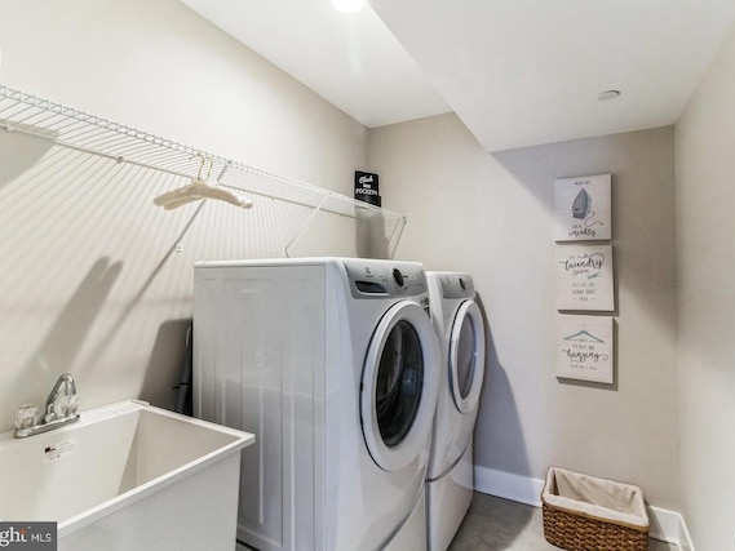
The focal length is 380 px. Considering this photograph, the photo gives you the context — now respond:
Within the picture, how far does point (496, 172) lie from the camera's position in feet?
7.99

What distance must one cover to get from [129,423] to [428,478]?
4.00 feet

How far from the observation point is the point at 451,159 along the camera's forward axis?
8.53 ft

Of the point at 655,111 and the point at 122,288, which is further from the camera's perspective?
the point at 655,111

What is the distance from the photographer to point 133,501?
846mm

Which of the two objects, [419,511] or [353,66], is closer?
[419,511]

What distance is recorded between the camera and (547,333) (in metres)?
2.27

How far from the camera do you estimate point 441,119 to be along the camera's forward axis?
8.72 ft

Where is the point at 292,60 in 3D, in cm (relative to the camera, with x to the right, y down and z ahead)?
(-40, -118, 208)

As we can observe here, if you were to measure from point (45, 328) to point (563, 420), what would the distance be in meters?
2.52

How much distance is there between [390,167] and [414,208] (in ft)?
1.29

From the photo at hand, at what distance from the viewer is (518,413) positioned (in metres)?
2.36

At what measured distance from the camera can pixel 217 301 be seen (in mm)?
1486

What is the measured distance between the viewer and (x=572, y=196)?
7.12 feet

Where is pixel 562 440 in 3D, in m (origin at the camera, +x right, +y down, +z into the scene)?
(1.18, 1.00, 2.24)

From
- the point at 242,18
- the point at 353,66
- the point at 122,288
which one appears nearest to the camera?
the point at 122,288

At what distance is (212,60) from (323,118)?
840 mm

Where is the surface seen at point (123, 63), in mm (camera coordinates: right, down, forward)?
(-918, -799, 1460)

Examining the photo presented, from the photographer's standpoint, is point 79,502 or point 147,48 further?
point 147,48

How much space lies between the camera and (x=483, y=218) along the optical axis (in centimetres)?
248

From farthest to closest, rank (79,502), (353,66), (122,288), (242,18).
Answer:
1. (353,66)
2. (242,18)
3. (122,288)
4. (79,502)

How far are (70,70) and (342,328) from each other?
127 cm

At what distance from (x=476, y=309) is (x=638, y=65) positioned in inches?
51.2
